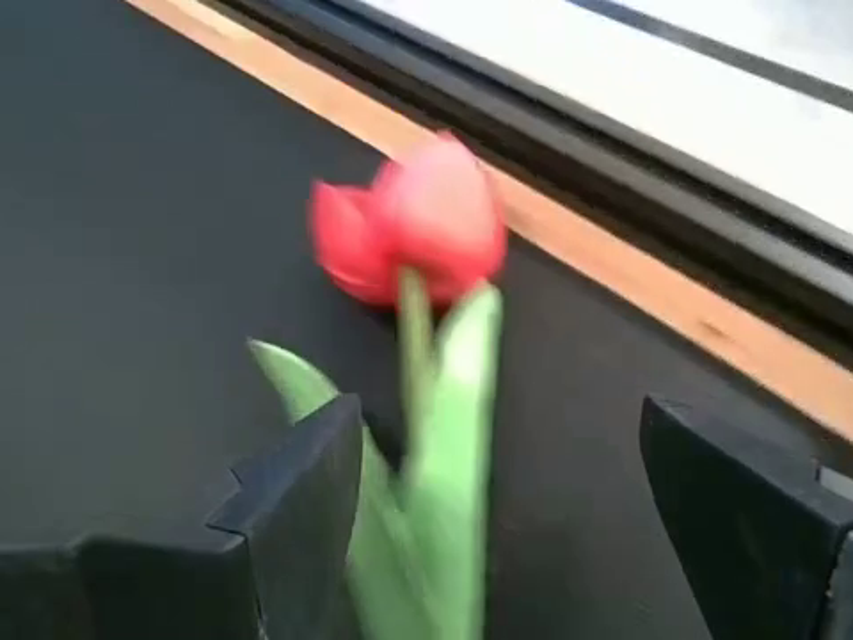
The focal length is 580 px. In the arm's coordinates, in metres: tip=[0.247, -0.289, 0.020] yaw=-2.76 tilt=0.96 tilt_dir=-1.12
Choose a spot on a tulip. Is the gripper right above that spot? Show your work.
Tulip: at (413, 224)
Where the gripper would land: (516, 479)
Offset right in the picture ≈ -0.023 m
Offset up in the picture ≈ 0.052 m
Picture right, in the arm's axes = (cos(yaw), sin(yaw)) = (cos(-2.76), sin(-2.76)) = (-0.928, -0.372)
Picture up, in the arm's axes = (-sin(yaw), cos(yaw)) = (0.372, -0.928)
Move = offset right · picture right + offset up · picture up = -0.023 · (-0.928, -0.372) + 0.052 · (0.372, -0.928) = (0.041, -0.040) m
Target = tip + move = (0.247, -0.289) + (0.041, -0.040) = (0.288, -0.329) m
Distance to move = √(0.041² + (-0.040)²) = 0.057 m
Lined up (within 0.02 m)? 0.057 ≥ 0.02, so no
